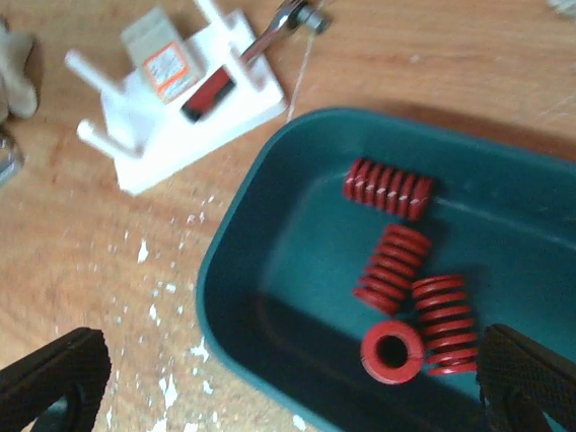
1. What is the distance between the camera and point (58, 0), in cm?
49.0 centimeters
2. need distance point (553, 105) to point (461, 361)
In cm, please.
18.2 centimeters
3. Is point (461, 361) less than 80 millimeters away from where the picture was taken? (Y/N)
N
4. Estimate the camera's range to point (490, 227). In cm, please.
24.6 centimeters
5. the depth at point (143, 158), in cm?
34.0 centimeters
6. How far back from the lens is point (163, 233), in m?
0.327 meters
